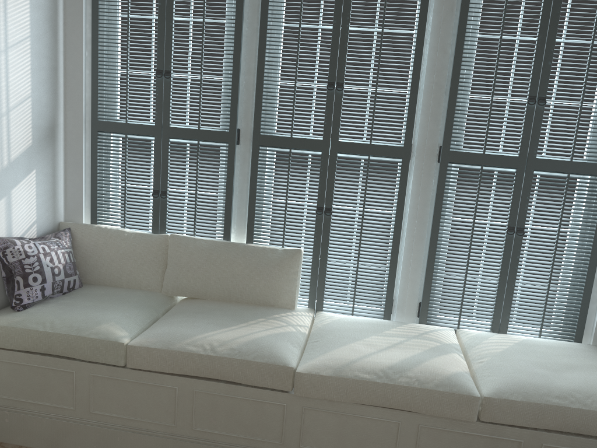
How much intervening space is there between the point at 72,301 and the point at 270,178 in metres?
1.24

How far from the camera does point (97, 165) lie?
9.92ft

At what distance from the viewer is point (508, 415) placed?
2137 mm

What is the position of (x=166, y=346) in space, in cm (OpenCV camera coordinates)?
(-60, 55, 234)

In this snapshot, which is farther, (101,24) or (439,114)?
(101,24)

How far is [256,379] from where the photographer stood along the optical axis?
228 centimetres

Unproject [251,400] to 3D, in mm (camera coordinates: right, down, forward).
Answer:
(-210, 788, 2311)

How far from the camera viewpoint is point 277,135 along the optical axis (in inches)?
114

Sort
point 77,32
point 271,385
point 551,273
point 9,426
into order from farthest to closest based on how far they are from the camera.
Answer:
point 77,32, point 551,273, point 9,426, point 271,385

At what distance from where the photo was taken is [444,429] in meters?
2.19

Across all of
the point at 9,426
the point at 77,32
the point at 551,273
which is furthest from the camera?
the point at 77,32

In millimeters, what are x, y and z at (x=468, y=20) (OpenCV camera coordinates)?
(850, -1020, 2587)

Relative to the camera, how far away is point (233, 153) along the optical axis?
289cm

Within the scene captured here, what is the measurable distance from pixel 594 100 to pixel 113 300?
266 cm

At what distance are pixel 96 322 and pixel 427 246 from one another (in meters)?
1.76

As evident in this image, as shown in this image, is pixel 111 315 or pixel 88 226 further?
pixel 88 226

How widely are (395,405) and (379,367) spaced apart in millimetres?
167

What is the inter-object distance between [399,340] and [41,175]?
2.12m

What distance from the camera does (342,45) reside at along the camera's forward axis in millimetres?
2700

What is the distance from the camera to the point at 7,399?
98.5 inches

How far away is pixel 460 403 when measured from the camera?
7.00 ft

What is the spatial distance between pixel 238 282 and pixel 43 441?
47.7 inches

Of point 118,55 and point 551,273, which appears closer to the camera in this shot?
point 551,273
